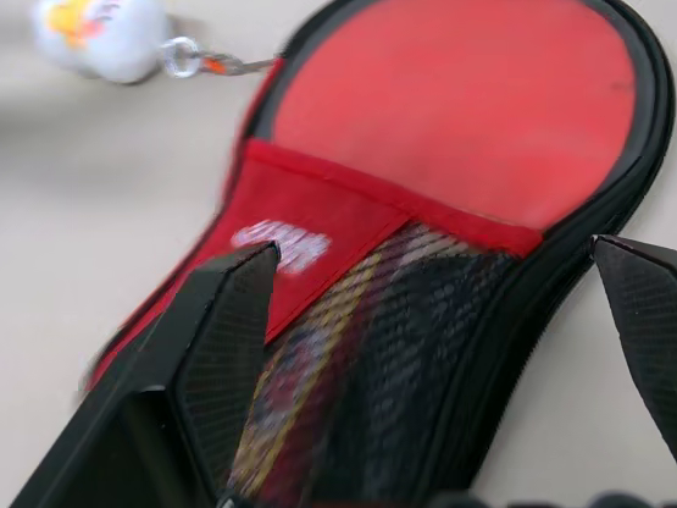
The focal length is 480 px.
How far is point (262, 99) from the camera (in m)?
0.233
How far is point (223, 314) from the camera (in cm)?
7.2
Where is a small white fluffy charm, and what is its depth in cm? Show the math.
Pixel: (101, 31)
Endpoints: (35, 7), (159, 49)
Span in the image = sqrt((159 - 35)^2 + (49 - 7)^2) = 131 px
Real span: about 6.6 cm
Depth = focal length * real span / span in the image = 480 * 6.6 / 131 = 24.2 cm
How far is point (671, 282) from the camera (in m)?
0.075
